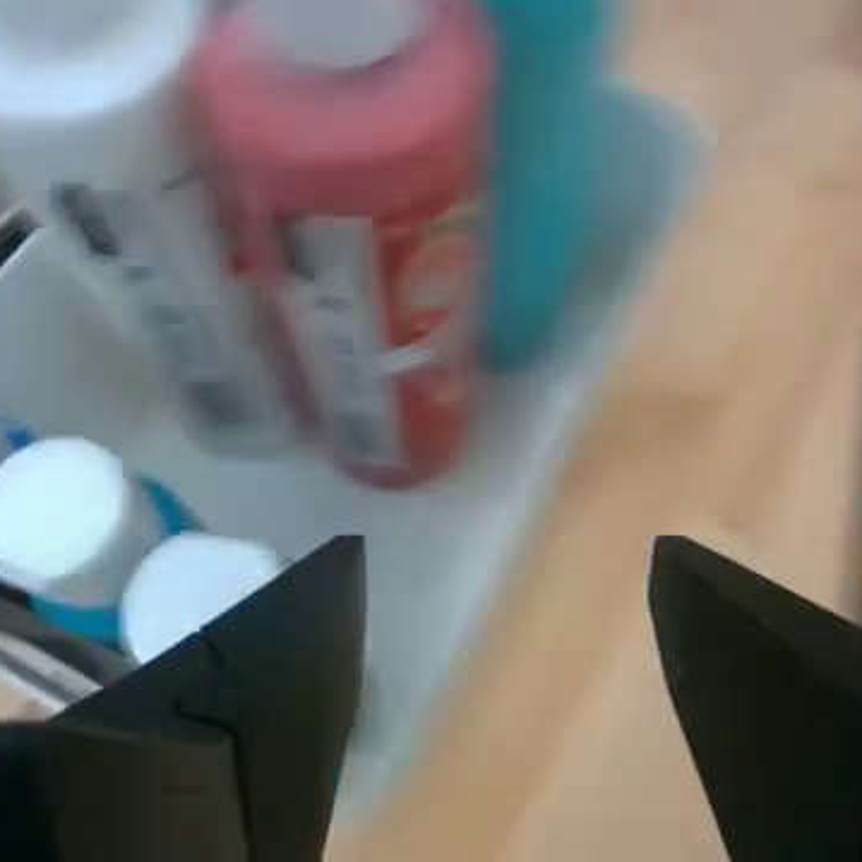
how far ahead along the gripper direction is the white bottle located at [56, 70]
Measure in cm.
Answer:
~4.2 centimetres
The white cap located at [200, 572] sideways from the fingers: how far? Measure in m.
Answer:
Left by 0.052 metres
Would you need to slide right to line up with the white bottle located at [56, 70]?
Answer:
No
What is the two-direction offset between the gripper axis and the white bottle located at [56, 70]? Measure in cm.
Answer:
Left by 7.5 centimetres and up by 6.9 centimetres
